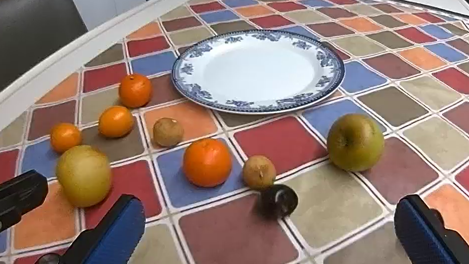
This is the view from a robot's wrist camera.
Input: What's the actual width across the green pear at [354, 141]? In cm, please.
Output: 4.8cm.
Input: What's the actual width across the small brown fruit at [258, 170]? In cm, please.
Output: 2.6cm.
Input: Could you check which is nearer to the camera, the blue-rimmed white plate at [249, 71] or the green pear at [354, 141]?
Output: The green pear.
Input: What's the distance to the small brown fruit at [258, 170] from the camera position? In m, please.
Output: 0.229m.
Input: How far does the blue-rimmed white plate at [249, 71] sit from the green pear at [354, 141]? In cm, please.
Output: 19.8cm.
